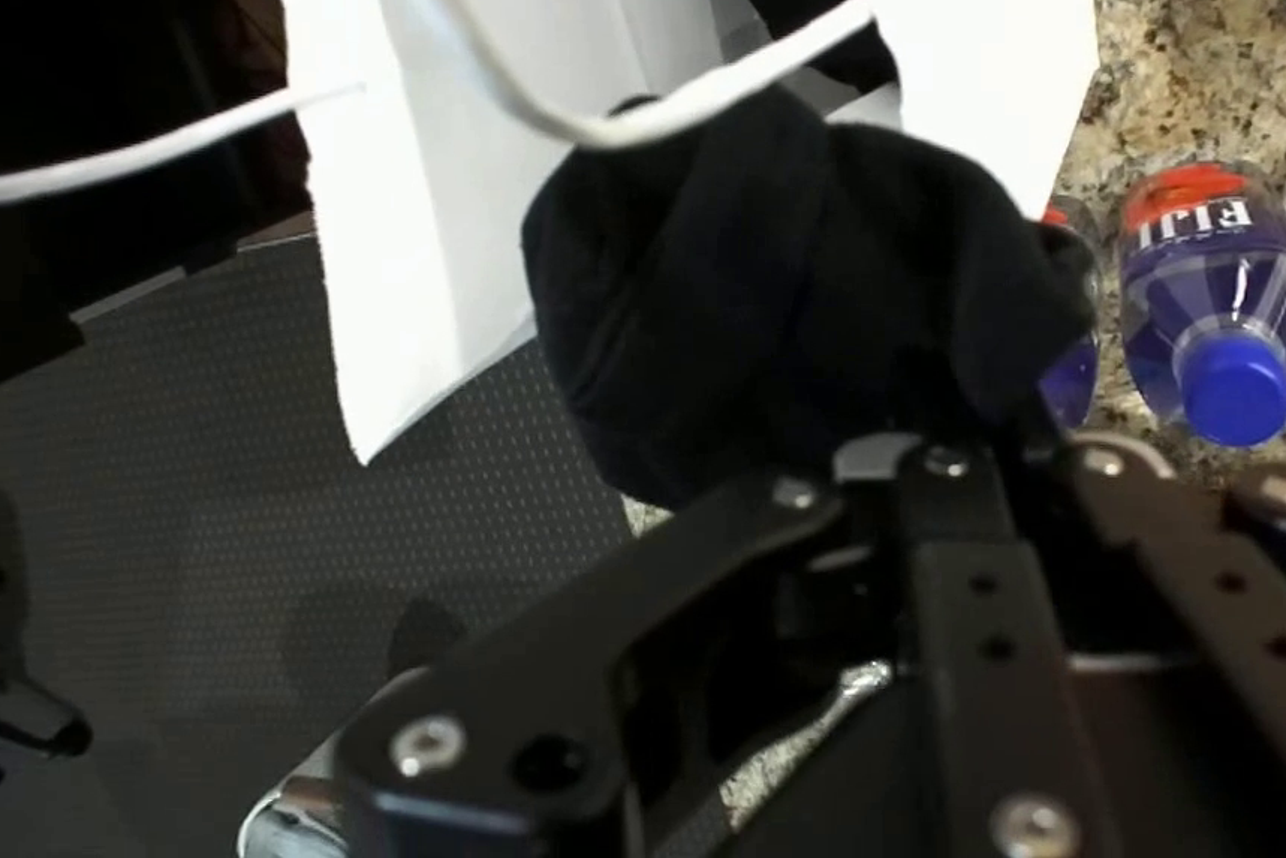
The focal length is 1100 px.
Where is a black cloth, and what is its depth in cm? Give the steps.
Position in the image: (801, 291)
Edge pixels: (545, 353), (1025, 221)
Span in the image = sqrt((1025 - 545)^2 + (353 - 221)^2) = 498 px
Actual span ≈ 6.7 cm
Distance = focal length * actual span / span in the image = 1100 * 6.7 / 498 = 14.8 cm
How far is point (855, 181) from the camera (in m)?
0.152
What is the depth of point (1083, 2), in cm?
43.7
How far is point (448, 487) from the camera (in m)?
1.815
